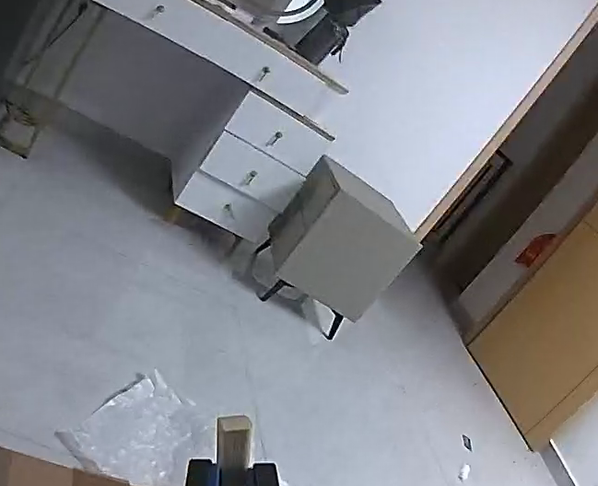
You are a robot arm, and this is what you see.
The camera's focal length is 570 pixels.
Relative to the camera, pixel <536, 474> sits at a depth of 232 cm.
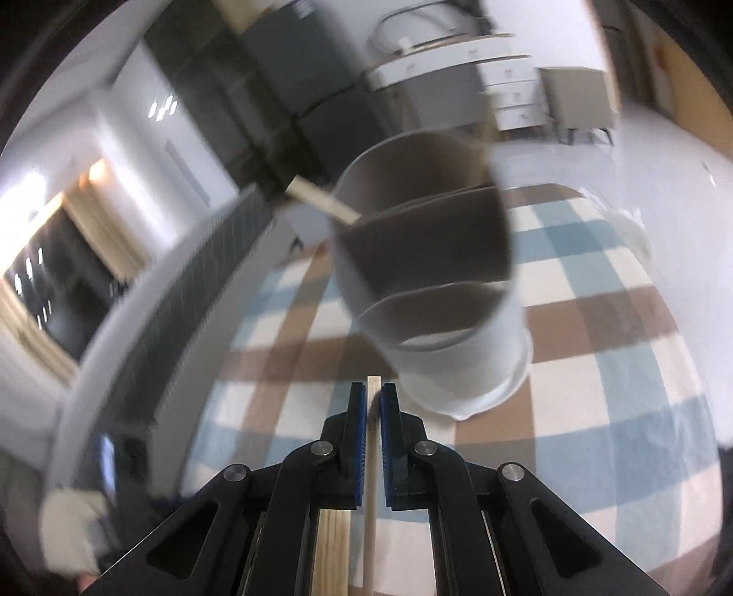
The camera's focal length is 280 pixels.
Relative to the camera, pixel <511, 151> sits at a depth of 126 cm.
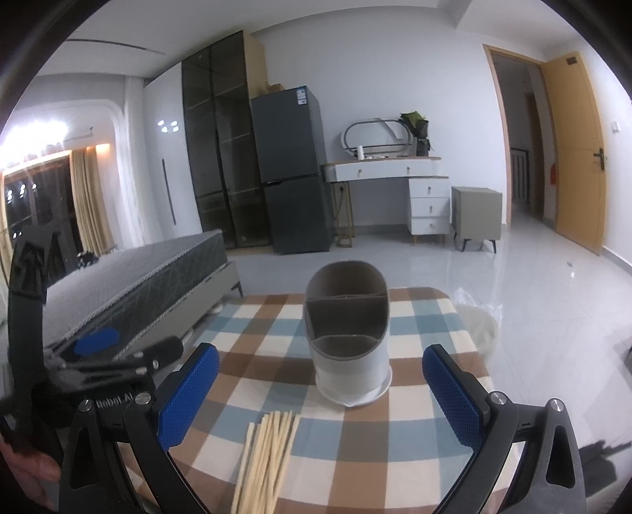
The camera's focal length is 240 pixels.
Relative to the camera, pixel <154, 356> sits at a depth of 12 cm.
